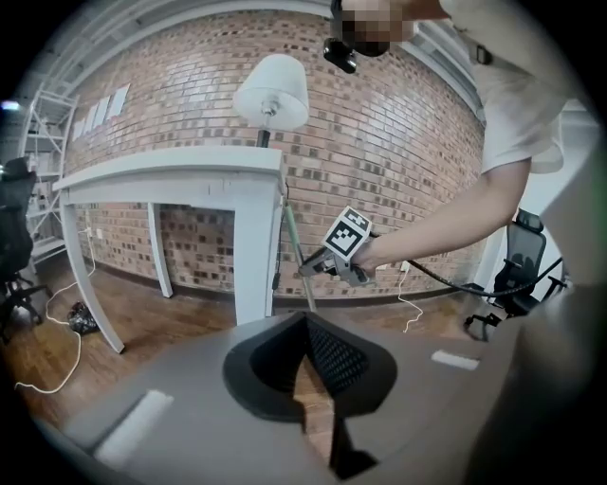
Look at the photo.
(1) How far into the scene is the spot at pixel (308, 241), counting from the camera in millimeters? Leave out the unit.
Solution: 829
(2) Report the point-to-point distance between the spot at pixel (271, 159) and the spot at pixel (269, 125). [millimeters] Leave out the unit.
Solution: 333
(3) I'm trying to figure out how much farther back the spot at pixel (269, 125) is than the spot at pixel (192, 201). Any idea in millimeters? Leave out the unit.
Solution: 180
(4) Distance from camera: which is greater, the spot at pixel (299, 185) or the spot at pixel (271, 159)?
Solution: spot at pixel (299, 185)
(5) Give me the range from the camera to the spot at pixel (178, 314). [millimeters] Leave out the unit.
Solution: 651
